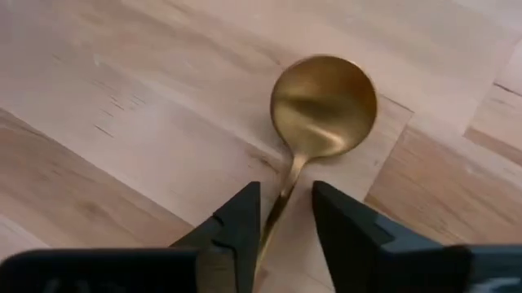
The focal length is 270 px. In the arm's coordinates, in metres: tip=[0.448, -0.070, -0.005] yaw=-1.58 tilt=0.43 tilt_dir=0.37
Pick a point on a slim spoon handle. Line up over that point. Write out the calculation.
Slim spoon handle: pixel (299, 159)
Where the gripper would land: (291, 190)
Error right in the image ≈ 0.003 m
Error up in the image ≈ 0.013 m
Image right, in the arm's axes = (cos(yaw), sin(yaw)) = (cos(-1.58), sin(-1.58)) = (-0.009, -1.000)
Image up, in the arm's axes = (-sin(yaw), cos(yaw)) = (1.000, -0.009)
Move = error right × image right + error up × image up = 0.003 × (-0.009, -1.000) + 0.013 × (1.000, -0.009) = (0.013, -0.003) m
New position = tip + move = (0.448, -0.070) + (0.013, -0.003) = (0.461, -0.073) m
Distance to move = √(0.013² + (-0.003)²) = 0.013 m
Lined up already (within 0.02 m)? 0.013 < 0.02, so yes
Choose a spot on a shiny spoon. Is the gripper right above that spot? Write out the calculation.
Shiny spoon: pixel (323, 102)
Where the gripper would land: (291, 190)
Error right in the image ≈ 0.013 m
Error up in the image ≈ 0.035 m
Image right, in the arm's axes = (cos(yaw), sin(yaw)) = (cos(-1.58), sin(-1.58)) = (-0.009, -1.000)
Image up, in the arm's axes = (-sin(yaw), cos(yaw)) = (1.000, -0.009)
Move = error right × image right + error up × image up = 0.013 × (-0.009, -1.000) + 0.035 × (1.000, -0.009) = (0.035, -0.013) m
New position = tip + move = (0.448, -0.070) + (0.035, -0.013) = (0.483, -0.083) m
Distance to move = √(0.035² + (-0.013)²) = 0.037 m
Lined up (within 0.02 m)? 0.037 ≥ 0.02, so no
